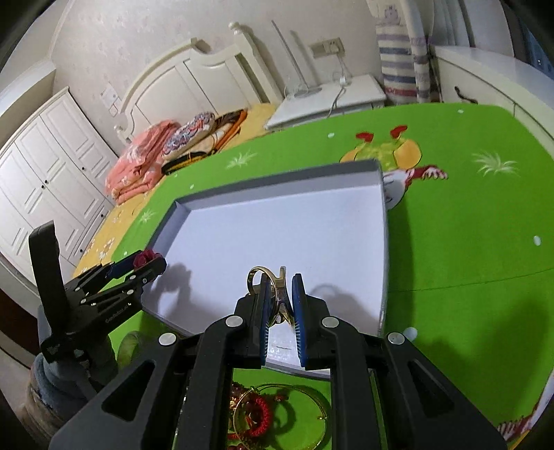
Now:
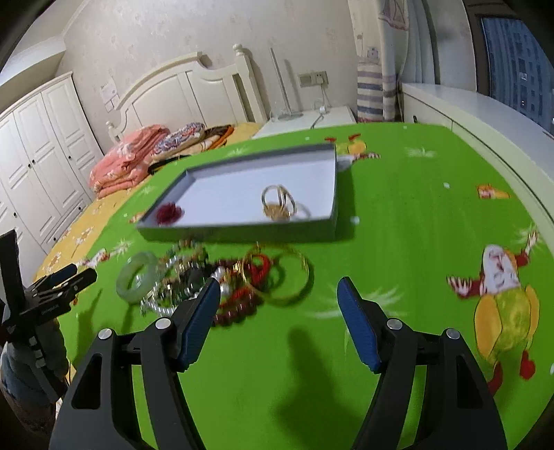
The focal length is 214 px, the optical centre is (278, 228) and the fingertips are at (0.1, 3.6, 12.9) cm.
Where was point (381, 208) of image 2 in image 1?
[453, 302]
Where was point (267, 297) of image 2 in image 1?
[269, 444]
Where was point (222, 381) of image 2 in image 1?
out of view
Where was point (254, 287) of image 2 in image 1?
[249, 440]
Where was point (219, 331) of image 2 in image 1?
out of view
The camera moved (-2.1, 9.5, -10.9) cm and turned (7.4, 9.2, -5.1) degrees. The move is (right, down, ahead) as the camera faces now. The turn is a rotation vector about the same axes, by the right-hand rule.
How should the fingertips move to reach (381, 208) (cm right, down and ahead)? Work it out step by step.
Same point in image 1: (453, 302)
Lens distortion: too large to triangulate
Depth ≈ 21.6 cm
Right of the camera ≈ 11.4 cm
Down from the camera ≈ -2.3 cm
Offset = (right, down, depth) − fingertips = (11.4, -2.3, 21.6) − (0.1, 3.6, 12.9) = (11.3, -5.9, 8.7) cm
Is that point where the fingertips would close? no
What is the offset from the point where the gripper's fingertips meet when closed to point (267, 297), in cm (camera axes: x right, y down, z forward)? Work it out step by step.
Same point in image 1: (269, 444)
Lens distortion: too large to triangulate
Depth ≈ 17.1 cm
Right of the camera ≈ -1.0 cm
Down from the camera ≈ 5.7 cm
Offset = (right, down, depth) − fingertips = (-1.0, 5.7, 17.1) − (0.1, 3.6, 12.9) = (-1.1, 2.1, 4.2) cm
Is that point where the fingertips would close? no
